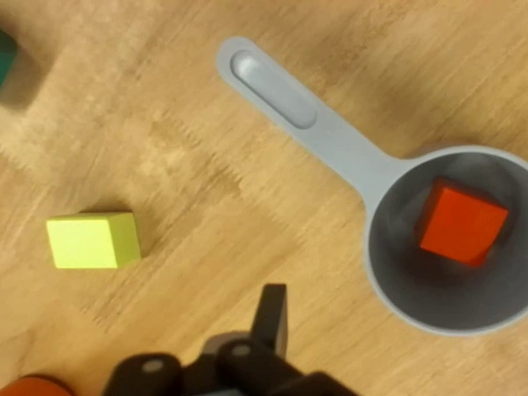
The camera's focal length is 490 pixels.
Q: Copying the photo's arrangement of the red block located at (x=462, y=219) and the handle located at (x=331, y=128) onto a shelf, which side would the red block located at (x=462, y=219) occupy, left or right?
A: right
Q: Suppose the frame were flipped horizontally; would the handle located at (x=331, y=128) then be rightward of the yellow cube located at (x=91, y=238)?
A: no
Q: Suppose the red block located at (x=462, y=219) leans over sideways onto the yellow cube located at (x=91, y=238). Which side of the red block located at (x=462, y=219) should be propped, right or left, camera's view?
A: left
